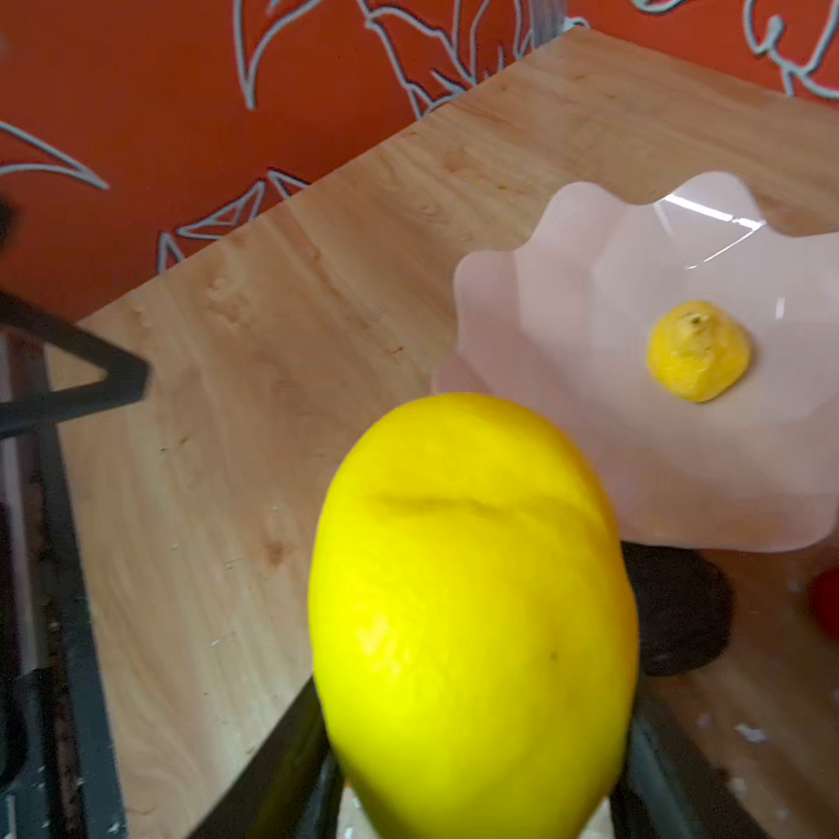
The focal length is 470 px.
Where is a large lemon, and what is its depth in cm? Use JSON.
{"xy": [475, 642], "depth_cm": 7.1}
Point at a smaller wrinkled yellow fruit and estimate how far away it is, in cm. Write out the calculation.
Position in the image: (698, 354)
Endpoints: (662, 317), (731, 385)
Apparent size = sqrt((731 - 662)**2 + (385 - 317)**2) = 97 px
True size ~ 5.6 cm
Depth = focal length * true size / apparent size = 470 * 5.6 / 97 = 27.1 cm
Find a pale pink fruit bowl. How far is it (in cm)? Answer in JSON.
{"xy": [736, 473], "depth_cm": 26.2}
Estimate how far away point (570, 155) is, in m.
0.475
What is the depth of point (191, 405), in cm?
38.5
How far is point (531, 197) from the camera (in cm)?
45.1
